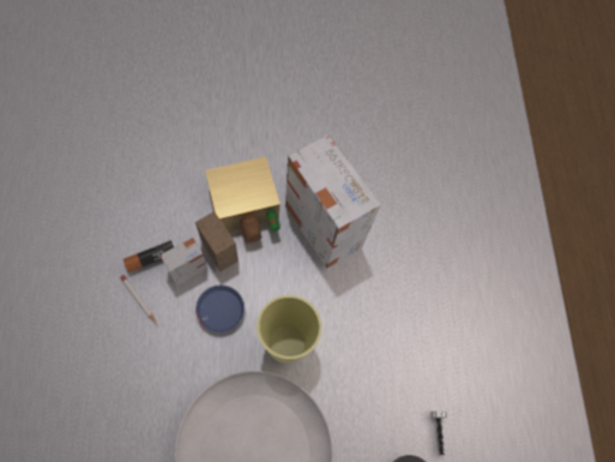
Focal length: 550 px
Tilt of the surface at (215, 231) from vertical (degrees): 90 deg
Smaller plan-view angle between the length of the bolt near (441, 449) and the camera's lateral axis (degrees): 90 deg
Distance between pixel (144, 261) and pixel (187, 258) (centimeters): 7.9 cm
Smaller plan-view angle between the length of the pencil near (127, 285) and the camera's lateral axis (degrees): 50 deg
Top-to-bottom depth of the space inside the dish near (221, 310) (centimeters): 1.0 cm
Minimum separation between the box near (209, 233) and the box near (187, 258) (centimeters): 1.2 cm
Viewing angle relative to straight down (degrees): 23 deg
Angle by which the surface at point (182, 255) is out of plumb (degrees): 89 deg
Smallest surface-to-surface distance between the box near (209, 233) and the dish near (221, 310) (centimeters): 2.2 cm
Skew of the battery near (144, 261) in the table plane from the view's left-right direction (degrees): 25 deg
